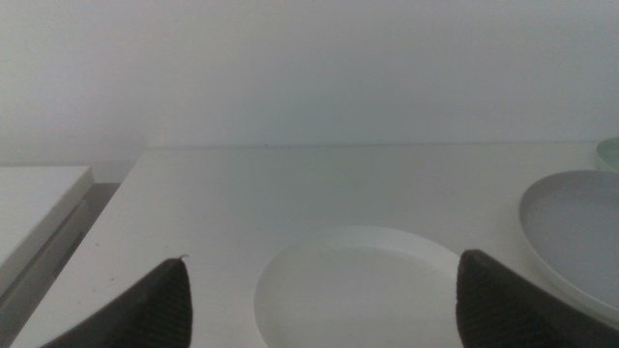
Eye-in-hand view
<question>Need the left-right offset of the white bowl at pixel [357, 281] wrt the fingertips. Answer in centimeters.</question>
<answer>For the white bowl at pixel [357, 281]: 3.9 cm to the right.</answer>
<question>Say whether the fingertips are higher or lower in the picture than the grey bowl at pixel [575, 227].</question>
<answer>In the picture, the fingertips appear lower than the grey bowl at pixel [575, 227].</answer>
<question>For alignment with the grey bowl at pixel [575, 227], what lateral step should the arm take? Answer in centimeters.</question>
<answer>My estimate is 27.4 cm to the right.</answer>
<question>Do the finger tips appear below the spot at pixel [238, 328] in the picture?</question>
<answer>No.</answer>
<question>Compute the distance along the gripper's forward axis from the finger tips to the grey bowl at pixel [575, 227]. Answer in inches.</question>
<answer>The grey bowl at pixel [575, 227] is 12.1 in ahead.</answer>
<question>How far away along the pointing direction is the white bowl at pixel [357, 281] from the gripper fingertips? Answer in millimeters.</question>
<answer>The white bowl at pixel [357, 281] is 227 mm ahead.</answer>
